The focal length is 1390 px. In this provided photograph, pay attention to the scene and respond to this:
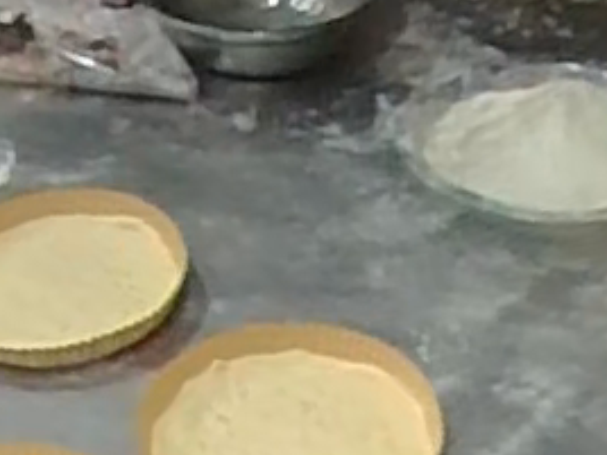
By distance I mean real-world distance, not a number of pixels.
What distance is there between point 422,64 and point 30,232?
0.35m

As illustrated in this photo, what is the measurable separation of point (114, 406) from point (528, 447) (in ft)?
0.72

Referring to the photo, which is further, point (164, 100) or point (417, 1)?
point (417, 1)

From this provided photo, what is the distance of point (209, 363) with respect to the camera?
769 mm

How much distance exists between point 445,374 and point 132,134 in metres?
0.33

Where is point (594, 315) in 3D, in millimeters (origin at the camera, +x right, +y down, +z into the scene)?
(168, 51, 808)

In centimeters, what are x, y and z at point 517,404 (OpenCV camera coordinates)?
(11.4, 9.4, 74.8)

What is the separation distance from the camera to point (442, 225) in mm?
873

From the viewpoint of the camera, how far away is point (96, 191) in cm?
90.6

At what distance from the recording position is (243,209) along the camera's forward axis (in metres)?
0.89

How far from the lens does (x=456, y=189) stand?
871 millimetres

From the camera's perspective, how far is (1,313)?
0.86m

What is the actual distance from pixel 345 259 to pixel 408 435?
0.16 meters

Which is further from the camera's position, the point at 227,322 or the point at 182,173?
the point at 182,173

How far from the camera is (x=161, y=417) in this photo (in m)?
0.73

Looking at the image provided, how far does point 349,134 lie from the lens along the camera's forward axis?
3.195 feet

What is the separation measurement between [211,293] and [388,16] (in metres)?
0.27

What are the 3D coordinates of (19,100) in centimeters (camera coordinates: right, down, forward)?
(-21.4, -9.5, 104.3)

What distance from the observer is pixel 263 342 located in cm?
77.1

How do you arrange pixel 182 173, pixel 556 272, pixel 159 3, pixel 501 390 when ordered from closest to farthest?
pixel 501 390, pixel 556 272, pixel 182 173, pixel 159 3

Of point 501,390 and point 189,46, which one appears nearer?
point 501,390

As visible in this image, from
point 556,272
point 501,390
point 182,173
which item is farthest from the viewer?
point 182,173

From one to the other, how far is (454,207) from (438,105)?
0.307 ft
